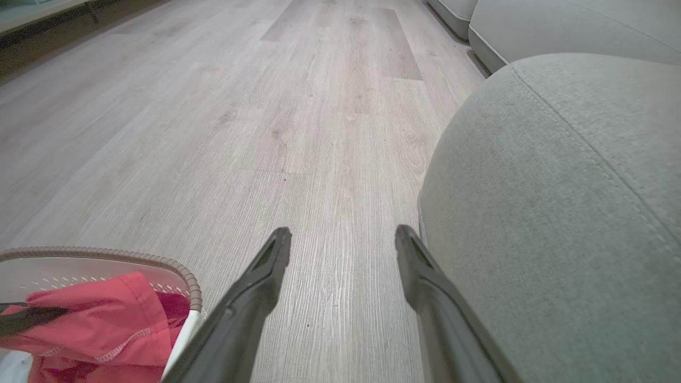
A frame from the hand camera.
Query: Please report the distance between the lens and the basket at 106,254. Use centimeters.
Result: Roughly 30.2 cm.
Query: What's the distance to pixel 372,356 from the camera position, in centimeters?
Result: Close to 38.5 cm.
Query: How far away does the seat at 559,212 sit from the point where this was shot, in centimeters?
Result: Its depth is about 17.6 cm.
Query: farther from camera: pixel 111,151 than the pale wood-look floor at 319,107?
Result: No
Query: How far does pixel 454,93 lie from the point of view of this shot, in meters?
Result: Somewhere near 1.009 m.
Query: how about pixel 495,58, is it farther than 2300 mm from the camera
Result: No
